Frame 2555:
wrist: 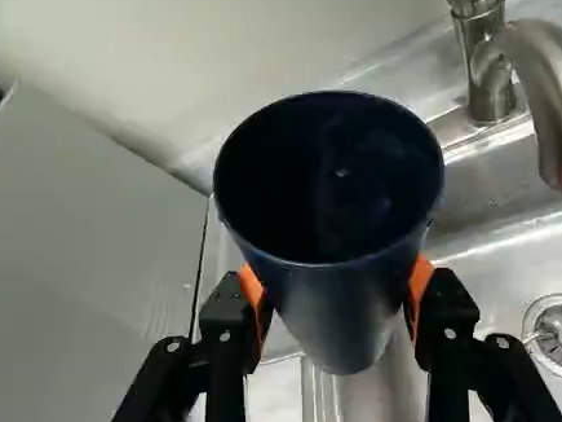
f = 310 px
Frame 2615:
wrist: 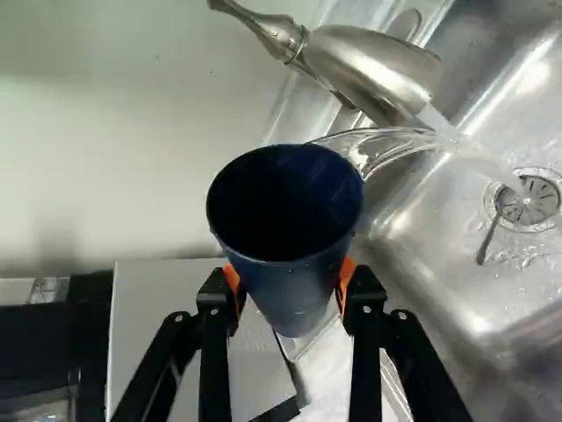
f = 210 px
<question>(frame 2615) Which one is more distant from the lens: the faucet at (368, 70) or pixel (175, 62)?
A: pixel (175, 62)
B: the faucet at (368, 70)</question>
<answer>A</answer>
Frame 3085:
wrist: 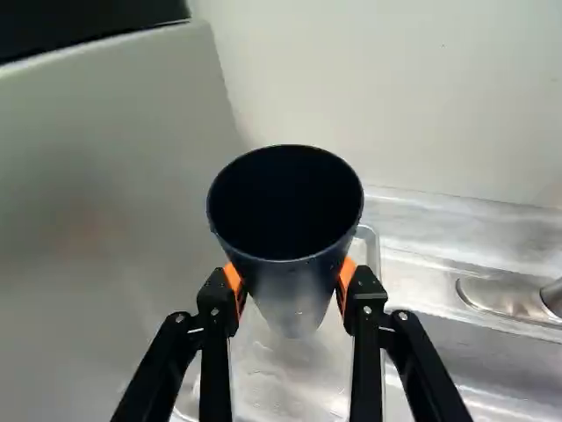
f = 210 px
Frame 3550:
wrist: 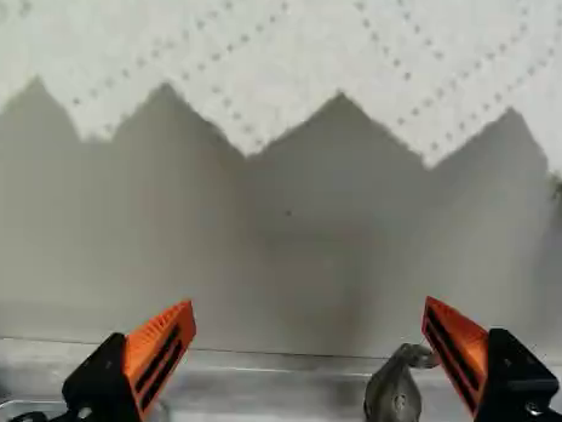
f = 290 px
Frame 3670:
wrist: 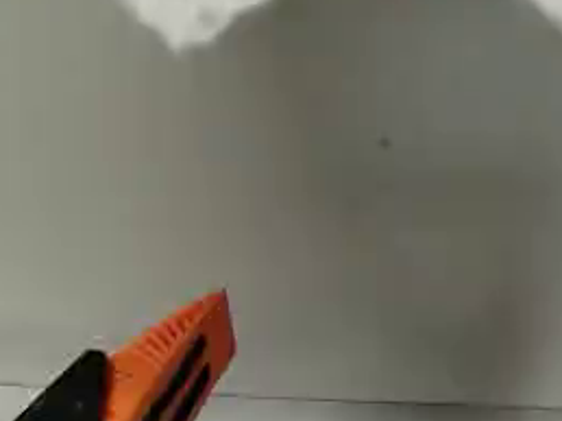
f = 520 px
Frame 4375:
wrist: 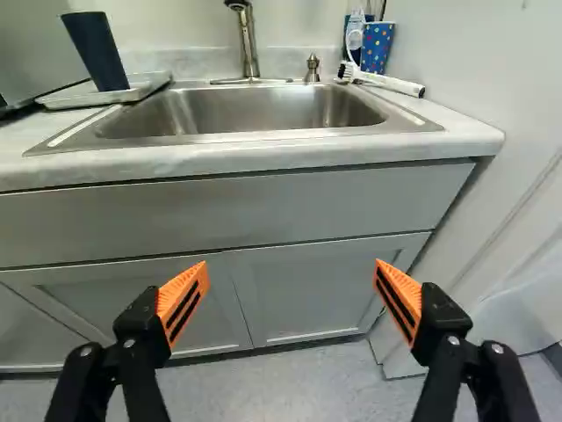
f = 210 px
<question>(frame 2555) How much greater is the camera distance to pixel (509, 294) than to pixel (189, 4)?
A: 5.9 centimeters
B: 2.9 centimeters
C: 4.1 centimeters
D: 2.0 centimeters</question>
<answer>A</answer>
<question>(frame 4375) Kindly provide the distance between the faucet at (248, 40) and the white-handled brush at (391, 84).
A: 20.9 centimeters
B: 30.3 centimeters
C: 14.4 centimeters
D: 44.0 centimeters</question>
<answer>D</answer>
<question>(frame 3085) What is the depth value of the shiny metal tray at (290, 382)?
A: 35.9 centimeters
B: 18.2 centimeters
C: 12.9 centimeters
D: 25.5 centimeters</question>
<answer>D</answer>
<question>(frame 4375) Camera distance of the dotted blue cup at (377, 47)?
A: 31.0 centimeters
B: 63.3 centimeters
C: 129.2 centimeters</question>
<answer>B</answer>
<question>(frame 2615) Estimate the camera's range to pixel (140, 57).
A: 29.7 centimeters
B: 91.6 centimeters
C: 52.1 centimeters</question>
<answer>A</answer>
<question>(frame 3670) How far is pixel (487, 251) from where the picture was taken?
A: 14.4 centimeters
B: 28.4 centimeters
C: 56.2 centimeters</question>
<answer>B</answer>
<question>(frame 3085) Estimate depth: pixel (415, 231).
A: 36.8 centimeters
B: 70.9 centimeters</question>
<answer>A</answer>
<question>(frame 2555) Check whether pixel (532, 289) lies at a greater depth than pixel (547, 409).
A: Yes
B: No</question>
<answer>A</answer>
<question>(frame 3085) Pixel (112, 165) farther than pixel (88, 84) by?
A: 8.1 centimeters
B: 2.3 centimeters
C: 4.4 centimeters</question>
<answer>B</answer>
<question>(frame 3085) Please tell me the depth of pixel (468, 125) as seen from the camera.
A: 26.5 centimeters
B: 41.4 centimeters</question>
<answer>A</answer>
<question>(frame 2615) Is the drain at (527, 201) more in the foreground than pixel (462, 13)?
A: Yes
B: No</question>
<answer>B</answer>
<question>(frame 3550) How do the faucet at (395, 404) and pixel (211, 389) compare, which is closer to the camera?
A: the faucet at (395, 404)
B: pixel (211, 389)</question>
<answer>A</answer>
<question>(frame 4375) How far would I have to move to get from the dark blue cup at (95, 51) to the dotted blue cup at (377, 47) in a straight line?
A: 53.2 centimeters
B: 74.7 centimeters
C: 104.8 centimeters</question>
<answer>B</answer>
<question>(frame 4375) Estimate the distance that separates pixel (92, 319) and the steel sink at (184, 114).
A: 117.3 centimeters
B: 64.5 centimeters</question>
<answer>B</answer>
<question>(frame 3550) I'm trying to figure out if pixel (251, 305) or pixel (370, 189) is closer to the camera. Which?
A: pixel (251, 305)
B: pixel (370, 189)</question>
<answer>B</answer>
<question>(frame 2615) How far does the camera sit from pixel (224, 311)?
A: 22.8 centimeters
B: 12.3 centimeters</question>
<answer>B</answer>
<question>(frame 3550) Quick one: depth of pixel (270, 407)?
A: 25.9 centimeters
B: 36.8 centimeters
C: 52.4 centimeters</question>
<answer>B</answer>
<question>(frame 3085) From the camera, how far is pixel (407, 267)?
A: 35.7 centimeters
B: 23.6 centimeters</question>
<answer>A</answer>
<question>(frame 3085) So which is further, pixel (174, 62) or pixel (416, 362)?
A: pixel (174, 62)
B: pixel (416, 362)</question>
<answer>A</answer>
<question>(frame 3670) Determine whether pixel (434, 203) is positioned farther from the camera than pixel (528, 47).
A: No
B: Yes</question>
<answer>B</answer>
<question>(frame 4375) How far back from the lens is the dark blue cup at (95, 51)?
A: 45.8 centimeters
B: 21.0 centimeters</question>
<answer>A</answer>
